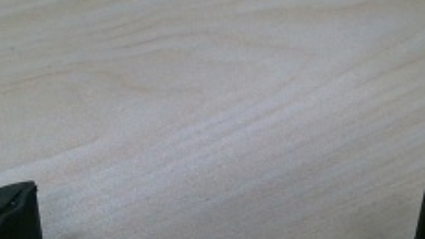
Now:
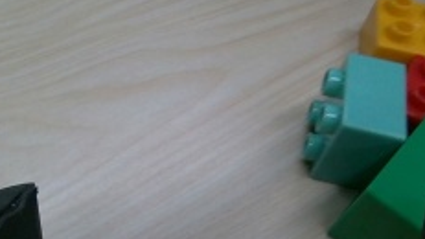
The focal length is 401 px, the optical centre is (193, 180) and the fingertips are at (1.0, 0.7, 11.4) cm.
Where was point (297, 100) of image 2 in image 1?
out of view
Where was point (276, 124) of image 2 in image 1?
out of view
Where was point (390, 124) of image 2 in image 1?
out of view
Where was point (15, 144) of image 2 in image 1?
[211, 58]
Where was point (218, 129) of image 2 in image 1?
out of view
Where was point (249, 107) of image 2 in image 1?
out of view
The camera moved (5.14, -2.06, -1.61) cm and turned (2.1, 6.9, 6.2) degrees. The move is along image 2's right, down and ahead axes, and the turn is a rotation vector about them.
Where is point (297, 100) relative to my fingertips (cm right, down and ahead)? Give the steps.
In image 1: out of view, so can't triangulate
Depth ≈ 16.2 cm
Right of the camera = (x - centre x) · depth / focal length = (297 - 193) · 16.2 / 401 = 4.2 cm
Down from the camera = (y - centre y) · depth / focal length = (100 - 180) · 16.2 / 401 = -3.2 cm
From the fingertips = (right, down, depth) - fingertips = (4.2, -3.2, 16.2) - (1.0, 0.7, 11.4) = (3.2, -3.9, 4.8) cm
Between the fingers? no
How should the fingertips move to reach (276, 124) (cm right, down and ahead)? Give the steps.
In image 1: out of view, so can't triangulate
Depth ≈ 15.6 cm
Right of the camera = (x - centre x) · depth / focal length = (276 - 193) · 15.6 / 401 = 3.2 cm
Down from the camera = (y - centre y) · depth / focal length = (124 - 180) · 15.6 / 401 = -2.2 cm
From the fingertips = (right, down, depth) - fingertips = (3.2, -2.2, 15.6) - (1.0, 0.7, 11.4) = (2.2, -2.9, 4.2) cm
Between the fingers? no
